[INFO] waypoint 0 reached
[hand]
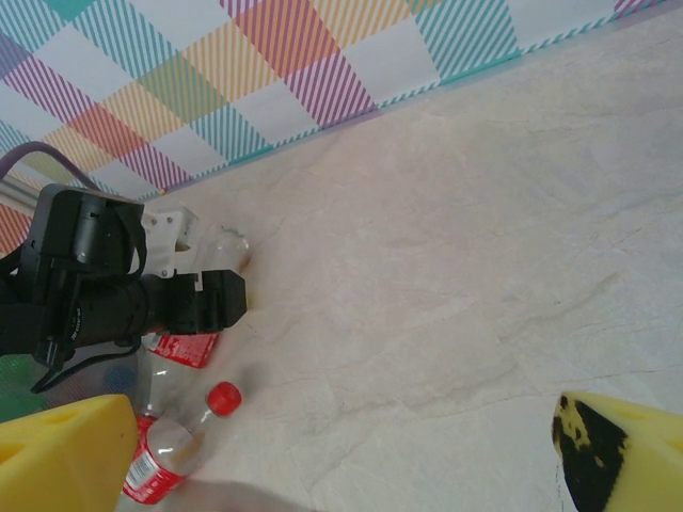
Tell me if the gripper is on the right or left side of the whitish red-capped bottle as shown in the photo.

right

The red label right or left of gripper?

left

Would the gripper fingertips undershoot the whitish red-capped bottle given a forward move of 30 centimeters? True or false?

false

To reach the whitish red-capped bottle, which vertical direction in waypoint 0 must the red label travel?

down

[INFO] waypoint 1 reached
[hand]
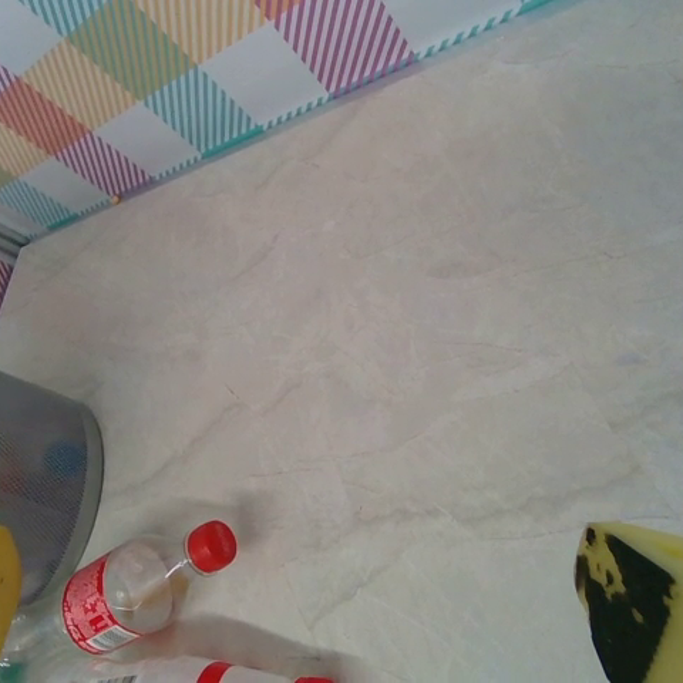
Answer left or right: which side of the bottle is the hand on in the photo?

right

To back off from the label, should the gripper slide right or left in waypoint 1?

right

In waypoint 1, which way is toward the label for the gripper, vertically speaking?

down

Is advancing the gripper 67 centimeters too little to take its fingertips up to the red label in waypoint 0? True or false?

false

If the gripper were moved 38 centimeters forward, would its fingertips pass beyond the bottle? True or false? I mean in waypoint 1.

true

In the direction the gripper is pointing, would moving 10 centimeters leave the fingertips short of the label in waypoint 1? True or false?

true

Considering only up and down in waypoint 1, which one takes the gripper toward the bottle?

down

